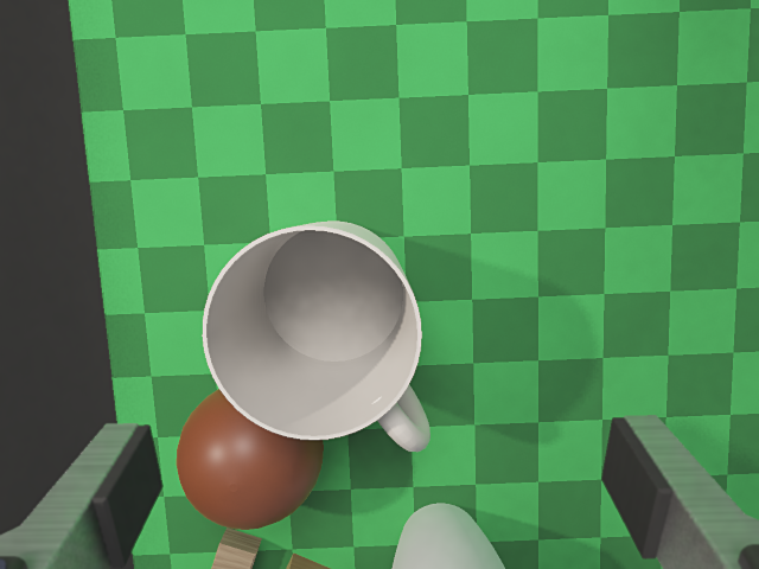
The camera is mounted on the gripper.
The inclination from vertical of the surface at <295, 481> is 42 degrees.
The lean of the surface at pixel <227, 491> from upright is 82 degrees.
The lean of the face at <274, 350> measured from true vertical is 1 degree.
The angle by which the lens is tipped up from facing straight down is 8 degrees.
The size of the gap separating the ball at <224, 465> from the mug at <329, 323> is 0.9 cm.
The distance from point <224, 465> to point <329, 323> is 8.6 cm.
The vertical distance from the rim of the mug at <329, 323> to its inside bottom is 9.0 cm.
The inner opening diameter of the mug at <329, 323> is 7.3 cm.
